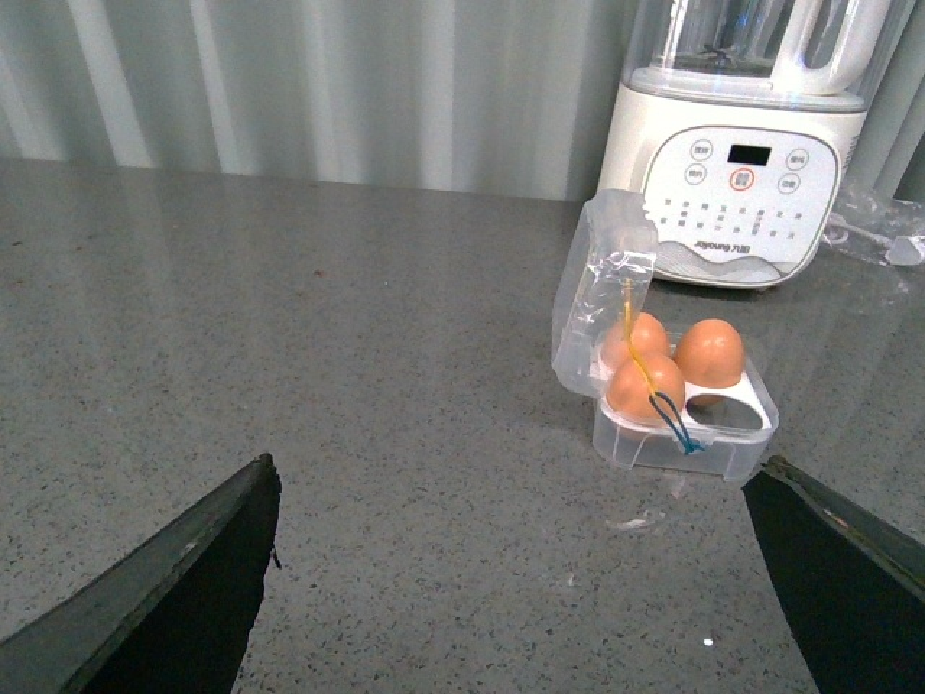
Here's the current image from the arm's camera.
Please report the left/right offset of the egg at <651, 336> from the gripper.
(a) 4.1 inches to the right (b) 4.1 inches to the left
(a)
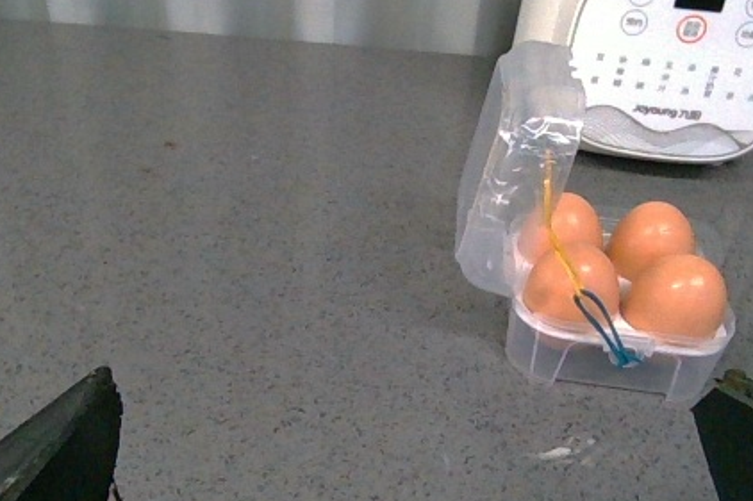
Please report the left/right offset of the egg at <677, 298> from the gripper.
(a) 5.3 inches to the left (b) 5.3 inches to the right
(b)
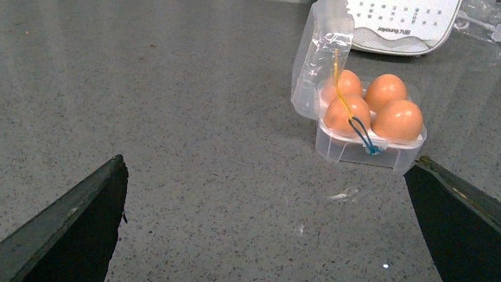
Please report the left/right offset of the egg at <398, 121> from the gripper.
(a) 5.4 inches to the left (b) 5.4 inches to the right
(b)
